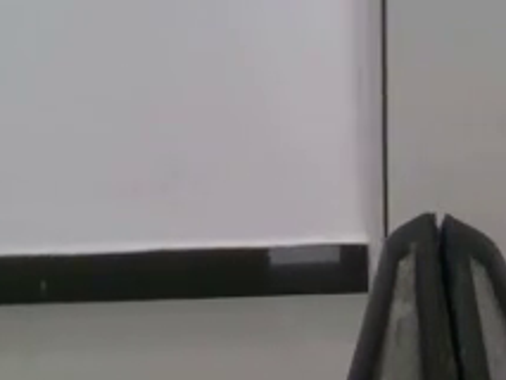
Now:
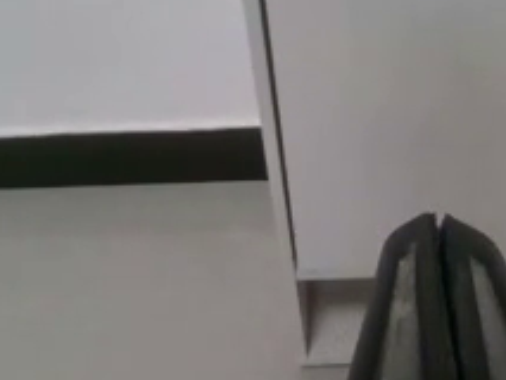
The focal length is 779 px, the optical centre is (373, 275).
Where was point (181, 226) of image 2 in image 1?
[263, 334]
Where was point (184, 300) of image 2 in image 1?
out of view
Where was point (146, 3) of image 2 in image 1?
[246, 134]
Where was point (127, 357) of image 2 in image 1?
out of view
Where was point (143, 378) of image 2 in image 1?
out of view
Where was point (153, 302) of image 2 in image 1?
out of view
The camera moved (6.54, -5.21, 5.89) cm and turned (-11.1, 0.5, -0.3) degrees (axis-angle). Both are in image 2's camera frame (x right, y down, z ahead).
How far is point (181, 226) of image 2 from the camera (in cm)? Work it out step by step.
Match in image 1: (263, 334)
Lens distortion: small
With the camera's turn undone = (263, 334) rotated by (11.1, -0.5, 0.3) degrees = (256, 182)
Disparity in x = 256 − 181 = 75 px
Pixels from centre = 256 − 373 = -117 px
Depth = (focal length × move right − pixels from centre × move ahead) ÷ disparity = (779 × 6.54 − (-117) × 5.89) ÷ 75 = (5094.66 − (-689.13)) ÷ 75 = 5783.79 ÷ 75 = 77.1 cm
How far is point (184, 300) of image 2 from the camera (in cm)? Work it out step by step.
Match in image 1: out of view, so can't triangulate
Depth ≈ 73.3 cm
